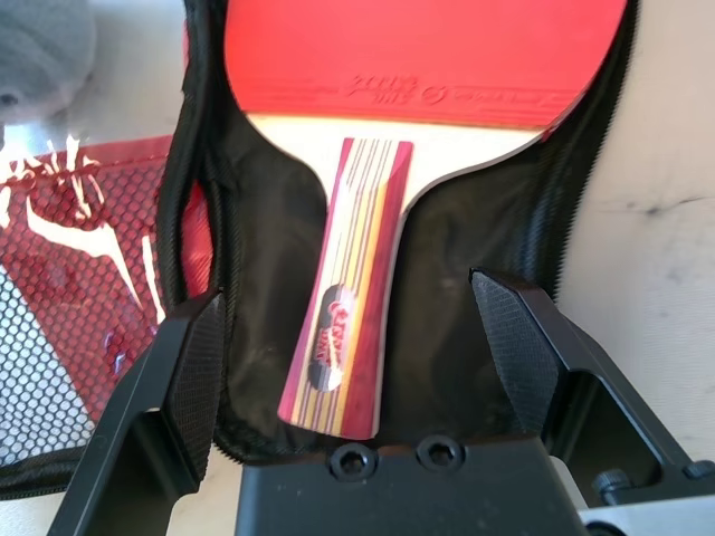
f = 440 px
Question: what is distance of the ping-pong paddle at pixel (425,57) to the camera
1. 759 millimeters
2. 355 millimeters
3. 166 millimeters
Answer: 3

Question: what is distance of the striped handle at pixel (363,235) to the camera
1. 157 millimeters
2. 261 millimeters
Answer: 1

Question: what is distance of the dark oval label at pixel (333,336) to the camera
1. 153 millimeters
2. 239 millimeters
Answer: 1

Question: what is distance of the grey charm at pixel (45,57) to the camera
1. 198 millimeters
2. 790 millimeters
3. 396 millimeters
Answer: 1

